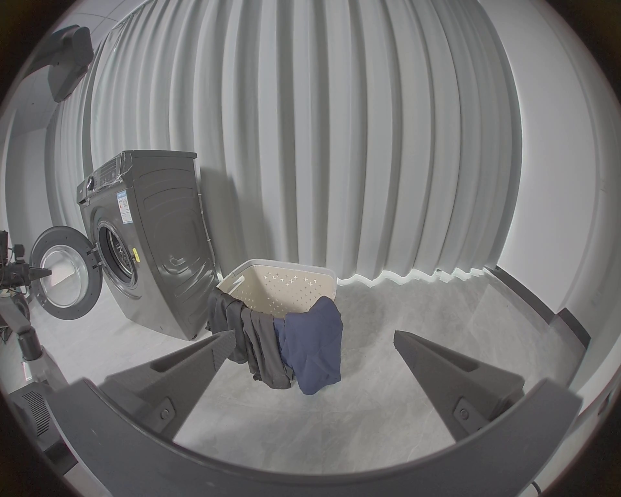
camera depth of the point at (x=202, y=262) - 789 millimeters.
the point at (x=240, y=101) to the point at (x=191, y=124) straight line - 365 millimeters.
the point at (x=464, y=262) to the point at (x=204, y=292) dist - 1811 millimeters.
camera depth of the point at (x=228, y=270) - 1093 millimeters.
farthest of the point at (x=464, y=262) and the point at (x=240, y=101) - The point at (x=464, y=262).
